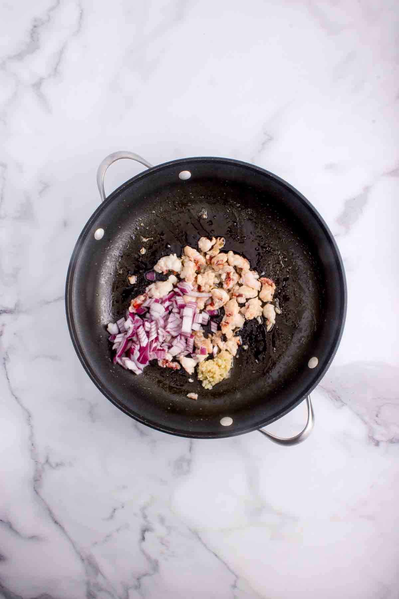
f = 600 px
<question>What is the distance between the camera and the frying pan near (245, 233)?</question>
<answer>27.0 inches.</answer>
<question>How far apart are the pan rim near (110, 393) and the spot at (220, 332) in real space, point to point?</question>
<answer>5.4 inches.</answer>
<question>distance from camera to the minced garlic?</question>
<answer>26.1 inches.</answer>
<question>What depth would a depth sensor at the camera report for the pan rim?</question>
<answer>25.3 inches.</answer>
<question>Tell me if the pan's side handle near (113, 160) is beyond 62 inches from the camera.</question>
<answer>No.</answer>
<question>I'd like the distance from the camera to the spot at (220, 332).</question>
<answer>26.3 inches.</answer>
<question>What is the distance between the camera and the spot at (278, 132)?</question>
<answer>27.8 inches.</answer>
